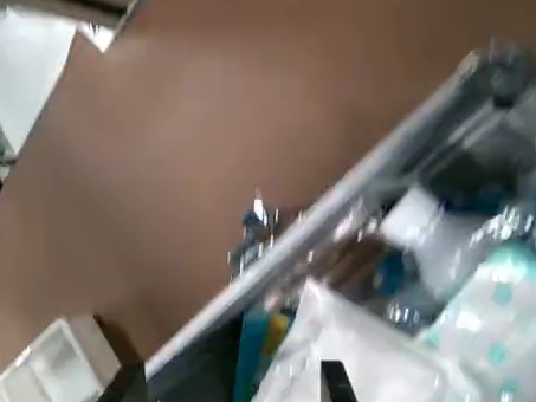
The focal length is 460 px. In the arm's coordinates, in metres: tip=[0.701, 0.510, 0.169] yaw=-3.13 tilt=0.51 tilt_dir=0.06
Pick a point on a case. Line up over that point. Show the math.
Case: at (224, 309)
Going straight down, the gripper lands at: (333, 299)
Offset right in the image ≈ -0.037 m
Offset up in the image ≈ 0.003 m
Image right, in the arm's axes = (cos(yaw), sin(yaw)) = (cos(-3.13), sin(-3.13)) = (-1.000, -0.012)
Image up, in the arm's axes = (-sin(yaw), cos(yaw)) = (0.012, -1.000)
Move = offset right × image right + offset up × image up = -0.037 × (-1.000, -0.012) + 0.003 × (0.012, -1.000) = (0.037, -0.003) m
Target = tip + move = (0.701, 0.510) + (0.037, -0.003) = (0.738, 0.507) m
Distance to move = √(0.037² + (-0.003)²) = 0.037 m
Lined up to begin with (within 0.02 m)? 0.037 ≥ 0.02, so no
